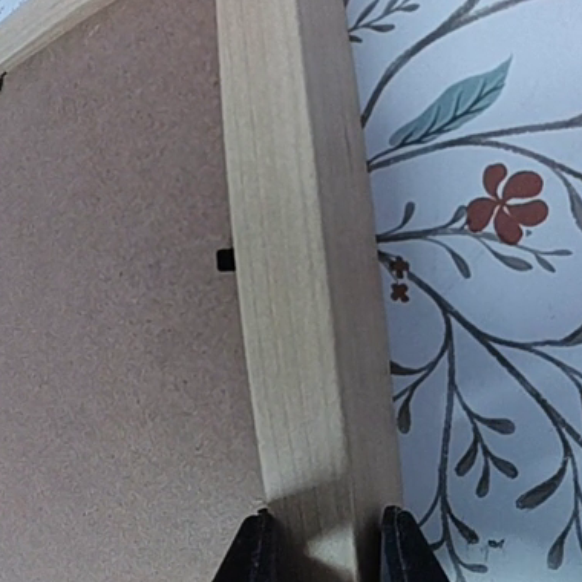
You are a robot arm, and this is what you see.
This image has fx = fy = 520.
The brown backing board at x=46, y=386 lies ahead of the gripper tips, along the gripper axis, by 6 cm.
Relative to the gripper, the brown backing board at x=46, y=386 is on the left.
